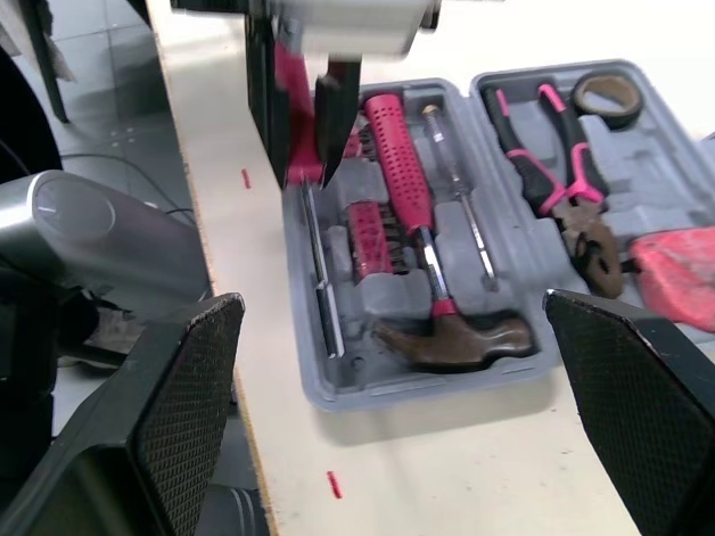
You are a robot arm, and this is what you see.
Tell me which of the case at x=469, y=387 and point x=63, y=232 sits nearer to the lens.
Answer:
case at x=469, y=387
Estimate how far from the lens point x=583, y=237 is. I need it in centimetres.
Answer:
23.1
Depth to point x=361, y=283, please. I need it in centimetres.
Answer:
22.0
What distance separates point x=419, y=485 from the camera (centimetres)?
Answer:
19.0
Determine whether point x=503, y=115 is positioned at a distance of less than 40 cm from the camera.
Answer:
yep
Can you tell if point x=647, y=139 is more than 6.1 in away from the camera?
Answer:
yep
